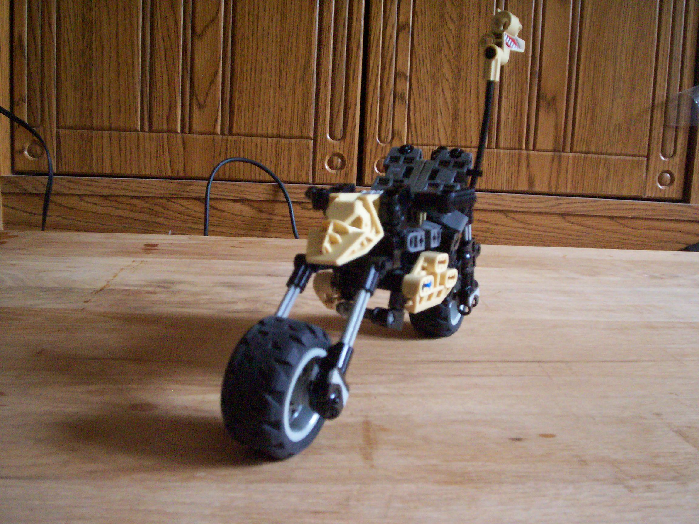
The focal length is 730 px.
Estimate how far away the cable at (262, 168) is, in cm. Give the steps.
Endpoints: (204, 200), (291, 200)
Actual size ~ 11.6 cm
Size in the image = 291 - 204 = 87 px
Distance = focal length * actual size / size in the image = 730 * 11.6 / 87 = 97.3 cm
